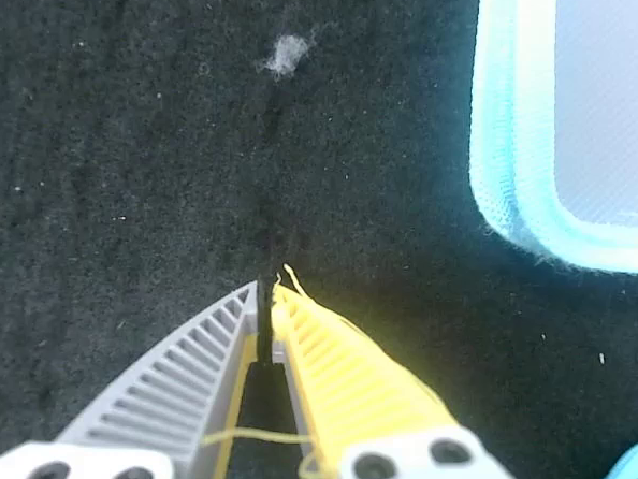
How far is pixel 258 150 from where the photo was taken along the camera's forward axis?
17.7 cm

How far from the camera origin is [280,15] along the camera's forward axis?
7.18 inches

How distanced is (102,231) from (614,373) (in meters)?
0.19

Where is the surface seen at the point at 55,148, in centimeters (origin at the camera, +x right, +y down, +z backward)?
(-9.5, -3.3, -17.6)

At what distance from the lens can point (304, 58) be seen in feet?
0.59

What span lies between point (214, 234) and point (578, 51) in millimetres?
151

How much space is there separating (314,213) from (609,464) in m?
0.14

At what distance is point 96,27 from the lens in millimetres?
180

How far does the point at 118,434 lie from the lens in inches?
3.20

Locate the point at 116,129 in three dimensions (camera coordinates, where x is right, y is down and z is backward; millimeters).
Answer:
(-74, -40, -177)

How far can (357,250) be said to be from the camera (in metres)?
0.18

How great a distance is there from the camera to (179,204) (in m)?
0.17

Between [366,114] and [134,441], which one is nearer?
[134,441]

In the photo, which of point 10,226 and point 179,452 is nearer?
point 179,452

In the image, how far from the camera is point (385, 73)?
0.18m

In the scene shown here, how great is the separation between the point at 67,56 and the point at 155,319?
0.10 m

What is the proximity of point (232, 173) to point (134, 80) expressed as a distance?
5.1 cm

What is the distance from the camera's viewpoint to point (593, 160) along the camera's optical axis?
17.5cm

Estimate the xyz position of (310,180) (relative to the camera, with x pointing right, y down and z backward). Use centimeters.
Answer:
(-0.3, -2.1, -17.6)

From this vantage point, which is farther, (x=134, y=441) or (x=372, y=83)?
(x=372, y=83)

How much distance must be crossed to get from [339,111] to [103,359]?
121mm
